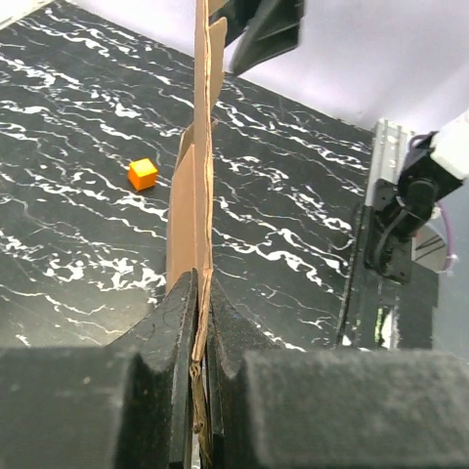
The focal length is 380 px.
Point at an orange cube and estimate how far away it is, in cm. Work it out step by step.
Position in the image: (144, 173)
Edges: (138, 160), (147, 188)
Size in pixels = √((147 - 138)² + (188 - 160)²) = 29 px
Physical size ≈ 4.0 cm
Depth = focal length · physical size / size in pixels = 380 · 4.0 / 29 = 52.4 cm
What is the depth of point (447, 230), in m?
0.63
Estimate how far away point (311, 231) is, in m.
0.56
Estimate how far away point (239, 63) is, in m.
0.38
